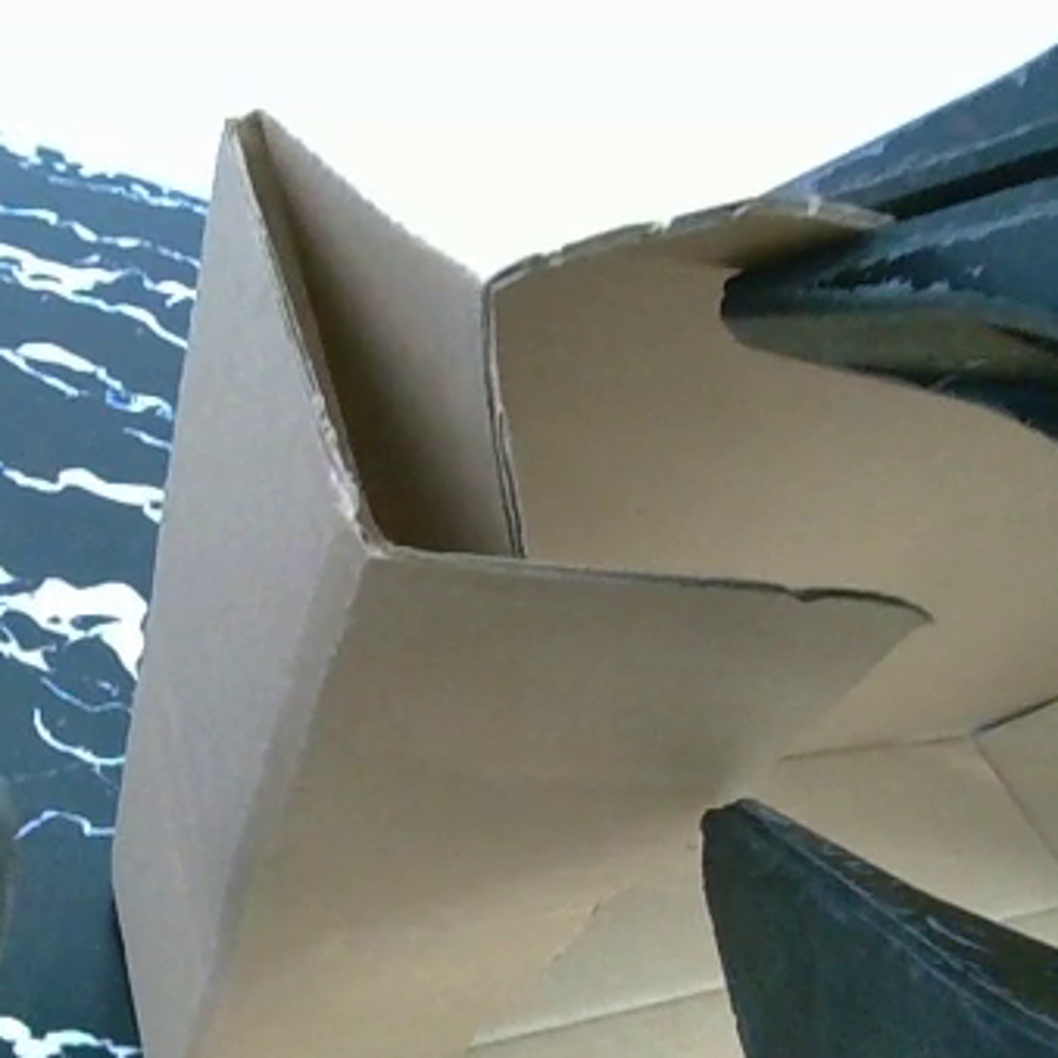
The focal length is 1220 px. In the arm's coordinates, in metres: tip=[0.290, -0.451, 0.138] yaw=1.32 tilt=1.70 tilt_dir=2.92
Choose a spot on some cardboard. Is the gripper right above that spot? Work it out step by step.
Cardboard: at (469, 694)
Going straight down, the gripper lands at: (363, 833)
Error right in the picture ≈ 0.006 m
Error up in the picture ≈ -0.006 m (as if seen from straight overhead; perspective puts the point's pixel above the landing spot)
Picture right, in the arm's axes = (cos(yaw), sin(yaw)) = (cos(1.32), sin(1.32)) = (0.248, 0.969)
Picture up, in the arm's axes = (-sin(yaw), cos(yaw)) = (-0.969, 0.248)
Move = error right × picture right + error up × picture up = 0.006 × (0.248, 0.969) + (-0.006) × (-0.969, 0.248) = (0.007, 0.004) m
New position = tip + move = (0.290, -0.451) + (0.007, 0.004) = (0.297, -0.447) m
Length of the move = √(0.007² + 0.004²) = 0.008 m
Lined up (within 0.02 m)? 0.008 < 0.02, so yes
